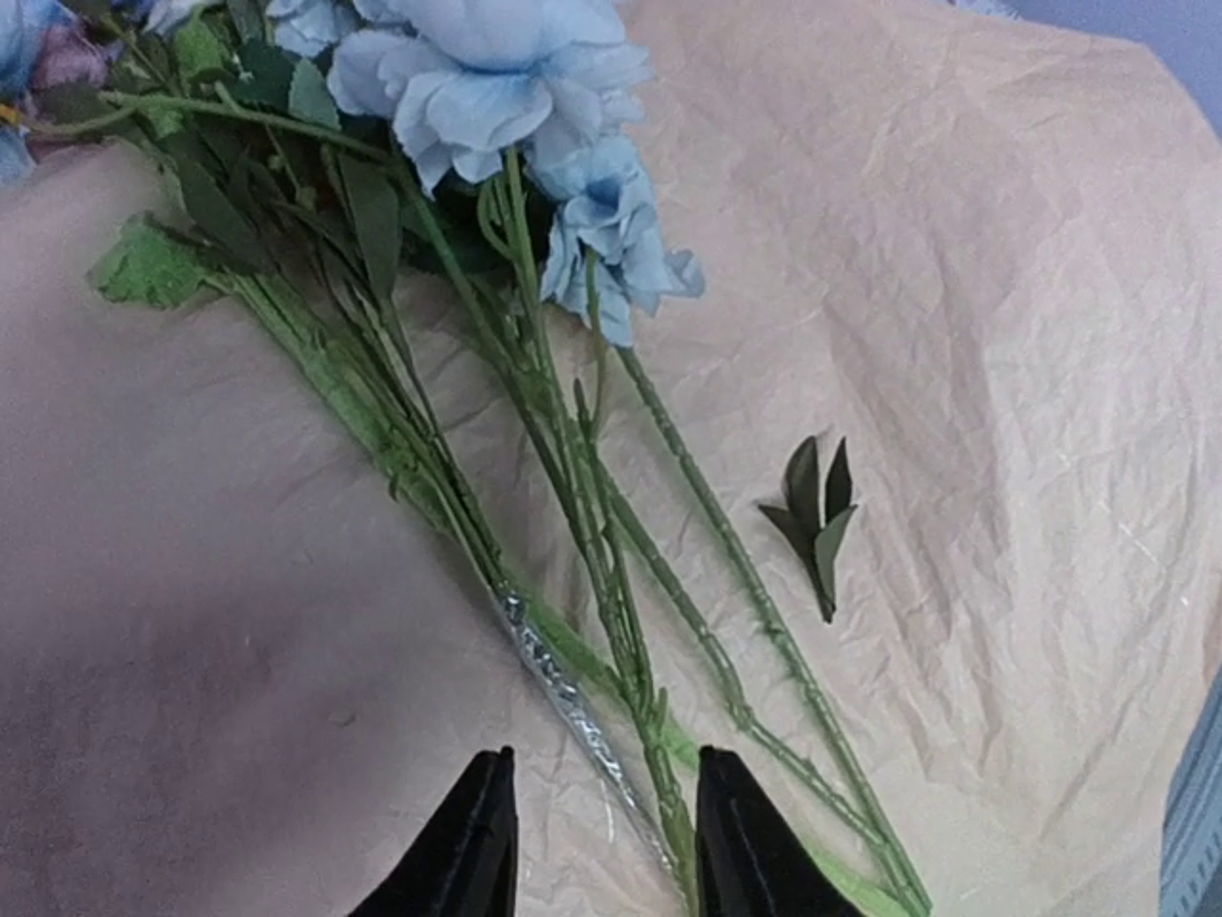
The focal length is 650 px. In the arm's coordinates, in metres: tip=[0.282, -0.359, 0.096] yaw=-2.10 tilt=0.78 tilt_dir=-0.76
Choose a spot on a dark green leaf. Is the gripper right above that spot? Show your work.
Dark green leaf: at (837, 495)
Spot straight below the gripper: (543, 724)
Gap right in the image ≈ 0.089 m
Gap up in the image ≈ 0.067 m
Image right, in the arm's axes = (cos(yaw), sin(yaw)) = (cos(-2.10), sin(-2.10)) = (-0.505, -0.863)
Image up, in the arm's axes = (-sin(yaw), cos(yaw)) = (0.863, -0.505)
Move = gap right · image right + gap up · image up = 0.089 · (-0.505, -0.863) + 0.067 · (0.863, -0.505) = (0.013, -0.111) m
Goal = tip + move = (0.282, -0.359) + (0.013, -0.111) = (0.295, -0.470) m
Distance to move = √(0.013² + (-0.111)²) = 0.112 m
Lined up (within 0.02 m)? 0.112 ≥ 0.02, so no
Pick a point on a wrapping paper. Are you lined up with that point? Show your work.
Wrapping paper: at (948, 214)
Spot straight below the gripper: (543, 724)
Gap right in the image ≈ 0.130 m
Gap up in the image ≈ 0.160 m
Image right, in the arm's axes = (cos(yaw), sin(yaw)) = (cos(-2.10), sin(-2.10)) = (-0.505, -0.863)
Image up, in the arm's axes = (-sin(yaw), cos(yaw)) = (0.863, -0.505)
Move = gap right · image right + gap up · image up = 0.130 · (-0.505, -0.863) + 0.160 · (0.863, -0.505) = (0.072, -0.193) m
Goal = tip + move = (0.282, -0.359) + (0.072, -0.193) = (0.354, -0.552) m
Distance to move = √(0.072² + (-0.193)²) = 0.206 m
Lined up (within 0.02 m)? 0.206 ≥ 0.02, so no
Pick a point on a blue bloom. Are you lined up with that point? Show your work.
Blue bloom: at (600, 186)
Spot straight below the gripper: (543, 724)
Gap right in the image ≈ 0.007 m
Gap up in the image ≈ 0.145 m
Image right, in the arm's axes = (cos(yaw), sin(yaw)) = (cos(-2.10), sin(-2.10)) = (-0.505, -0.863)
Image up, in the arm's axes = (-sin(yaw), cos(yaw)) = (0.863, -0.505)
Move = gap right · image right + gap up · image up = 0.007 · (-0.505, -0.863) + 0.145 · (0.863, -0.505) = (0.122, -0.079) m
Goal = tip + move = (0.282, -0.359) + (0.122, -0.079) = (0.404, -0.438) m
Distance to move = √(0.122² + (-0.079)²) = 0.145 m
Lined up (within 0.02 m)? 0.145 ≥ 0.02, so no
